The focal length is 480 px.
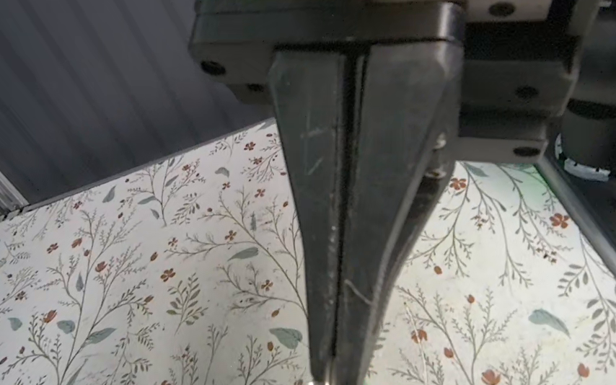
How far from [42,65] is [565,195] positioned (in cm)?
65.0

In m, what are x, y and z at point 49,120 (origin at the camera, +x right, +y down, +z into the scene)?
(-0.394, -0.101, 0.702)

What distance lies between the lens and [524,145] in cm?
15.3

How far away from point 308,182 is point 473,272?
0.33 meters

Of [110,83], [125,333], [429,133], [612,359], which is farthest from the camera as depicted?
[110,83]

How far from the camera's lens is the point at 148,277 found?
52.7 cm

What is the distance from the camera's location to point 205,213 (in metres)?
0.57

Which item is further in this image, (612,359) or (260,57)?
(612,359)

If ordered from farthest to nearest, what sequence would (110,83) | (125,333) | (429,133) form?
(110,83) > (125,333) > (429,133)

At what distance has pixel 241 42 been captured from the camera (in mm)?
128

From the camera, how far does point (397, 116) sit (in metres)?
0.12

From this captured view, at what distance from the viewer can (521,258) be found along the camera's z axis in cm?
41.2

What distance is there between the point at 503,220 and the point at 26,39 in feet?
2.03

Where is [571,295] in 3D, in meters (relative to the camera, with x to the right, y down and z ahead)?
(0.192, 0.072, 0.379)

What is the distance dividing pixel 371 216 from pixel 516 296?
315mm

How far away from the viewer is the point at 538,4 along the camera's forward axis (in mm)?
116

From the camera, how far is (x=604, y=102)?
37.5cm

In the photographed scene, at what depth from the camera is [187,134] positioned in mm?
744

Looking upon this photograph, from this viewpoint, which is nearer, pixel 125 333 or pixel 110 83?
pixel 125 333

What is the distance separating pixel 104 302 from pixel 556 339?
433mm

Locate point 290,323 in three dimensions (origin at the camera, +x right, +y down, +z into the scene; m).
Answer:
(-0.018, 0.109, 0.432)

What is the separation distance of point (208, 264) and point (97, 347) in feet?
0.45
